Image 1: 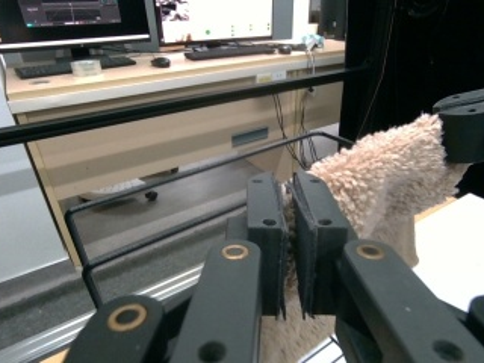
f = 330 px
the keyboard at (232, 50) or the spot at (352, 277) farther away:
keyboard at (232, 50)
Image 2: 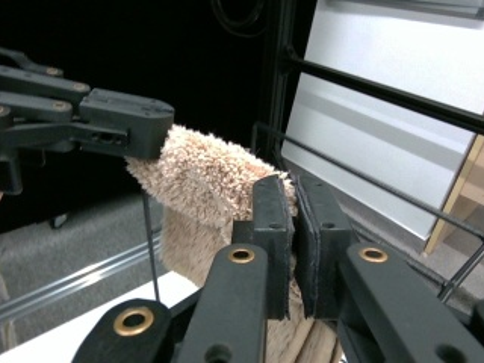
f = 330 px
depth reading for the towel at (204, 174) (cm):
15.9
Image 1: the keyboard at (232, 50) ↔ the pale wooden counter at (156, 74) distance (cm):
51.6
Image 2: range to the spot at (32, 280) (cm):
123.5
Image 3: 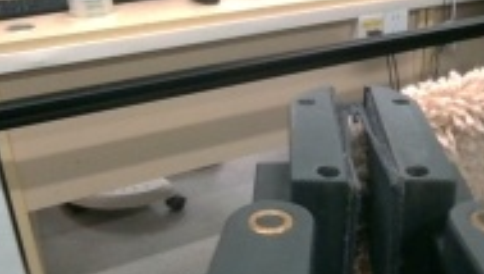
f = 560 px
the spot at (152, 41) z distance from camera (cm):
126.8
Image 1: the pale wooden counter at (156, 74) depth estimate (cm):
125.8
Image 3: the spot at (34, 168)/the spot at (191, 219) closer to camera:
spot at (34, 168)
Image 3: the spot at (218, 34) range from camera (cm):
132.7
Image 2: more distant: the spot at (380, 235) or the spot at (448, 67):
spot at (380, 235)
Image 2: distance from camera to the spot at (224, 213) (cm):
15.7
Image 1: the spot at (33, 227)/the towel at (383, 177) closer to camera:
towel at (383, 177)
